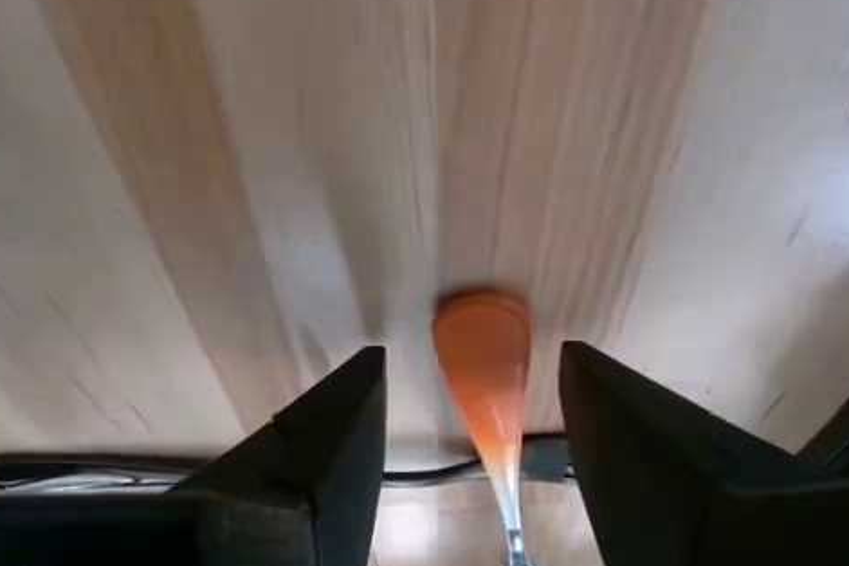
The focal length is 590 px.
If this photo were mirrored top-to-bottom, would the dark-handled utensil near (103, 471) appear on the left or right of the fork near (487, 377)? Left.
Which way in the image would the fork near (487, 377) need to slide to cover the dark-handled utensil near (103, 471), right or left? Left.
